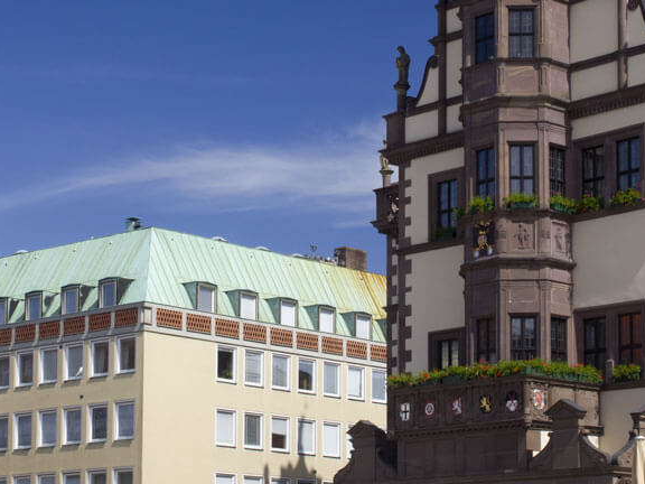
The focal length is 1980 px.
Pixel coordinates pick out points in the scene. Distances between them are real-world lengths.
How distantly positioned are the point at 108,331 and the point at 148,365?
2797 mm

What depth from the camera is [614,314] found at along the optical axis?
46.0m

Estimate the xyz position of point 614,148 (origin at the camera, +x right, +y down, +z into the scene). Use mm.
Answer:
(6897, -2211, 46792)

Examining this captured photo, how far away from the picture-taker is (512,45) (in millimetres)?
48122

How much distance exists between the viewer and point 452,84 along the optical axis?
166 ft

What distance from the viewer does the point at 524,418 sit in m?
44.5

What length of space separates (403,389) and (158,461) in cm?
3100

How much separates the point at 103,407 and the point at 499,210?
118 feet

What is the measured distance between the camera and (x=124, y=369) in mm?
78580

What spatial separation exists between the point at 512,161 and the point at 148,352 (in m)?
33.2

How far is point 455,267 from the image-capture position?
49145 millimetres

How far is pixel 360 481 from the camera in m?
49.0

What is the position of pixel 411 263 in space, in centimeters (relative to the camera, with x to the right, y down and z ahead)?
(227, 56, 5048)

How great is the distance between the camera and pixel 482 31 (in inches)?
1918

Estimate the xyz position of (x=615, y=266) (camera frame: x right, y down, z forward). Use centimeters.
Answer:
(683, 56, 4614)

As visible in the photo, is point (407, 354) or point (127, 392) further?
point (127, 392)

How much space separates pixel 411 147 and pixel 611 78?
631 cm

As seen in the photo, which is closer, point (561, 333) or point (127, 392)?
point (561, 333)

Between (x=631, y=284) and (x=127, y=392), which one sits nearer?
(x=631, y=284)

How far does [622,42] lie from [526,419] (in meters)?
9.47

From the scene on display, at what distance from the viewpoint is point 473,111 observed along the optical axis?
157 ft
